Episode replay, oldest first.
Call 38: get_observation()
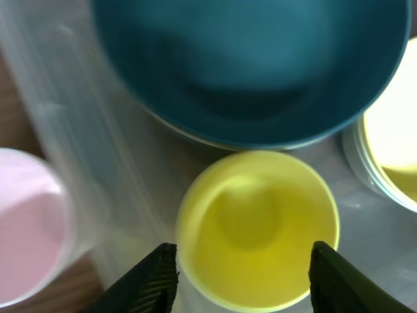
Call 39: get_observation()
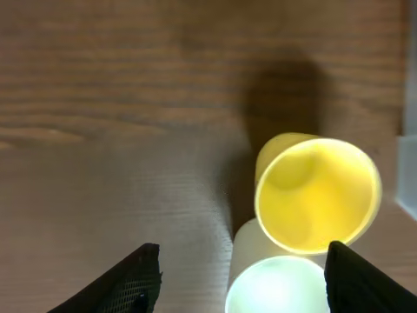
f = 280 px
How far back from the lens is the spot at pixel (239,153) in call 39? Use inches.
Roughly 9.7in.
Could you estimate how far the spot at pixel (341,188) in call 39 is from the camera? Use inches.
Maybe 7.9in.
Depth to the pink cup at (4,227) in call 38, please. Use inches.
7.4in, roughly.
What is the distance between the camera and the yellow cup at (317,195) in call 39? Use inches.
Approximately 8.8in.
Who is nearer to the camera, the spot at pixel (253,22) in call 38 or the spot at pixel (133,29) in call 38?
That would be the spot at pixel (133,29) in call 38.
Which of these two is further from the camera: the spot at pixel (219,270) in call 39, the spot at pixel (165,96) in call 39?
Probably the spot at pixel (219,270) in call 39.
